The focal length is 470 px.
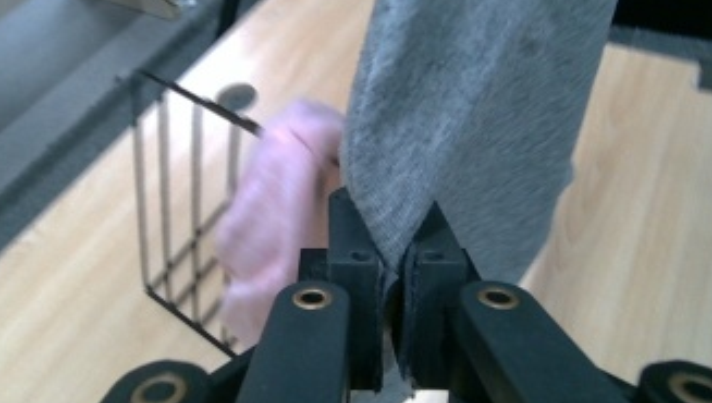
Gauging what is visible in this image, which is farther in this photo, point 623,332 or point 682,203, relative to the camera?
point 682,203

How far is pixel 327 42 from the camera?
58.1 cm

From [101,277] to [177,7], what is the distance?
1.468 metres

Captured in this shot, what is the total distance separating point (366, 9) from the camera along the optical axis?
24.04 inches

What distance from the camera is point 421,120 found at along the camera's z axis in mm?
87

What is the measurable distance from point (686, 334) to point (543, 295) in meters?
0.102

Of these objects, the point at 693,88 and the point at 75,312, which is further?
the point at 693,88

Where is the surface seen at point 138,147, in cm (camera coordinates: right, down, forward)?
(-23.7, -5.9, 50.0)

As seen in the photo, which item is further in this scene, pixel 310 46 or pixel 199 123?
pixel 310 46

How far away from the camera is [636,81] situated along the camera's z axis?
0.506 meters

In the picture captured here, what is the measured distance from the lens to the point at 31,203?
3.963 ft

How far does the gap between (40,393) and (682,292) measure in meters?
0.515

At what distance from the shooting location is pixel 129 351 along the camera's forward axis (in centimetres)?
37.9

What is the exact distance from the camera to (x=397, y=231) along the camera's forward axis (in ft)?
0.292

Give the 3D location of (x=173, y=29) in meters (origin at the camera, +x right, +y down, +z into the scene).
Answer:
(-0.633, -0.595, 1.588)

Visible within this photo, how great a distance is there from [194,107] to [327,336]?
1.646ft

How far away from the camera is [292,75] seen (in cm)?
55.4

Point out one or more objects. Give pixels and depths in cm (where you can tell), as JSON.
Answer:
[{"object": "pink cloth", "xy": [275, 214]}, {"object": "thin black wire rack", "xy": [183, 218]}, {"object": "small dark disc", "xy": [238, 96], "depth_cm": 54.7}]
